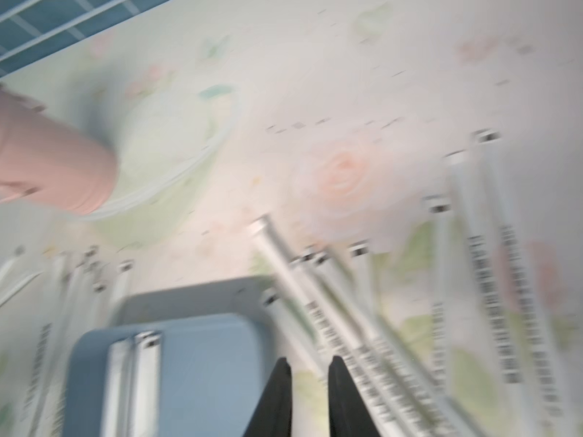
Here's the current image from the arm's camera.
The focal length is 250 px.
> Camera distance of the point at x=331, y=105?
approximately 254 mm
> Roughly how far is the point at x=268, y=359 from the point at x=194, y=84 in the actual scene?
approximately 322 mm
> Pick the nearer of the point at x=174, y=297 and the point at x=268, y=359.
the point at x=268, y=359
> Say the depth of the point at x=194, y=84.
approximately 334 mm
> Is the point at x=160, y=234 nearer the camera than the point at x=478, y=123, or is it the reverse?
the point at x=478, y=123
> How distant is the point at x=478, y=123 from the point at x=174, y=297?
approximately 322 mm
